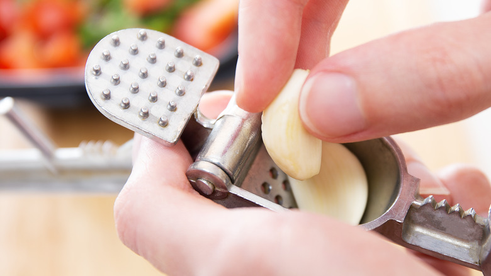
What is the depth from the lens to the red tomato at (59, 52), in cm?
42.9
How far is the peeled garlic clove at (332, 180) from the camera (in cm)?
23.4
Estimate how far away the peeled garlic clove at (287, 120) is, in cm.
21.9
